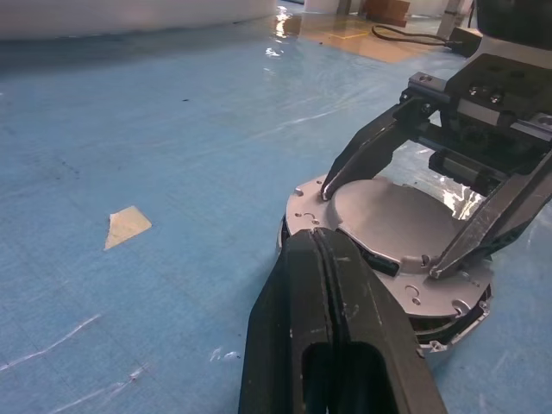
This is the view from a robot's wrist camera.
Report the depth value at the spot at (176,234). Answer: 0.190 metres
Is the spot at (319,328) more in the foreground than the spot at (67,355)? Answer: yes
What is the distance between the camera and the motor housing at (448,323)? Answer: 0.120 metres
